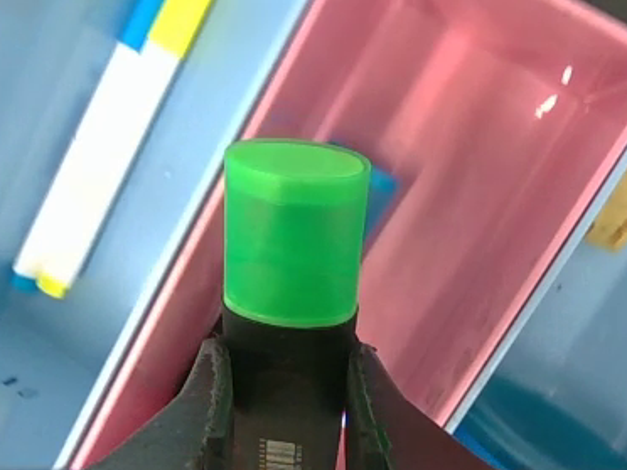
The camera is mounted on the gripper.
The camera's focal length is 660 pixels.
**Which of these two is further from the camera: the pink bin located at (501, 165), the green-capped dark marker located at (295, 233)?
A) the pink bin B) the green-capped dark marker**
A

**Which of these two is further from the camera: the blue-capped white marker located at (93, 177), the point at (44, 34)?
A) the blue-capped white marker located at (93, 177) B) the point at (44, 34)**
A

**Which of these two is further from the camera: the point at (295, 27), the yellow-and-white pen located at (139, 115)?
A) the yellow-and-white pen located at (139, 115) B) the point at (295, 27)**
A

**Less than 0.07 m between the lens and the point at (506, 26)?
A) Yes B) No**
B

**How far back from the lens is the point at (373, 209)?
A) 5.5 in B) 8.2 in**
B

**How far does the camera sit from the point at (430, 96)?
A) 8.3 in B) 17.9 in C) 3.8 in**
A

